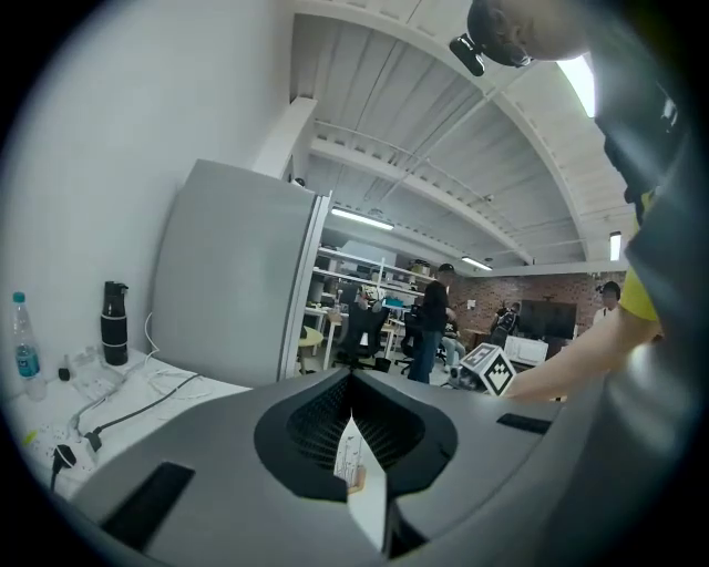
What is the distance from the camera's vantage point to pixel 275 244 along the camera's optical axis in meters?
0.54

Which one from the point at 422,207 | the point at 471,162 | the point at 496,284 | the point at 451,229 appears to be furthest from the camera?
the point at 496,284

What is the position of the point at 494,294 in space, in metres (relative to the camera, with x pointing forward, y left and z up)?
(3.893, -3.926, -0.248)

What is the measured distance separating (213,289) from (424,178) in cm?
267.2

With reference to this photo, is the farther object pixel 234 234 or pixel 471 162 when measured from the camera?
pixel 471 162

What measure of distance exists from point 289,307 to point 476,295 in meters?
5.41

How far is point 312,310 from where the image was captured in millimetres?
2668

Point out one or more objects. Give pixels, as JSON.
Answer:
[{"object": "white printed card", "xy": [362, 487]}]

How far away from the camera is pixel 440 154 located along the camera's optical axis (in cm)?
155.5

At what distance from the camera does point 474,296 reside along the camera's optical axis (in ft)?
14.45

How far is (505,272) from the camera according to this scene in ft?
12.09

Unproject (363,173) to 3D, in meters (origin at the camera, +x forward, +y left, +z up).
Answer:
(2.278, -0.143, 1.714)

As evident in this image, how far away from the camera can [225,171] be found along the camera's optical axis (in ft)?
1.45

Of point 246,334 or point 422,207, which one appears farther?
point 422,207

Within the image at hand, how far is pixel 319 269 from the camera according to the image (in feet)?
11.05

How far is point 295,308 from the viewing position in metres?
0.57

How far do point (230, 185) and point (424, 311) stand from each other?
6.722 feet

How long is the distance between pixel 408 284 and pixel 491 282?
103.57 inches
